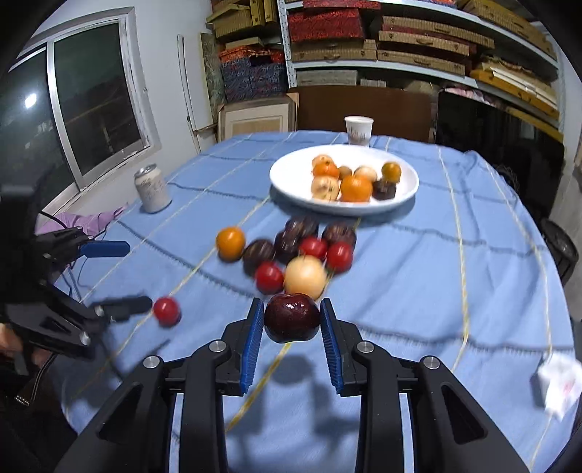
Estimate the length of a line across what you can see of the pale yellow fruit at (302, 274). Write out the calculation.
Actual size ≈ 4.3 cm
Opposite edges: (284, 270), (328, 281)
Size in the image = √((328 − 284)² + (281 − 270)²) = 45 px
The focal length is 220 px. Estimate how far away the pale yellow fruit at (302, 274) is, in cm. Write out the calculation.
Depth = focal length × actual size / size in the image = 220 × 4.3 / 45 = 21.0 cm
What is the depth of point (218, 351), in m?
0.071
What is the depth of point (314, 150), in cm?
44.0
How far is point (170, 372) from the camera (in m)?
0.063
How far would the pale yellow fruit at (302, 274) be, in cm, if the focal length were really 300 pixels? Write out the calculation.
Depth = focal length × actual size / size in the image = 300 × 4.3 / 45 = 28.7 cm
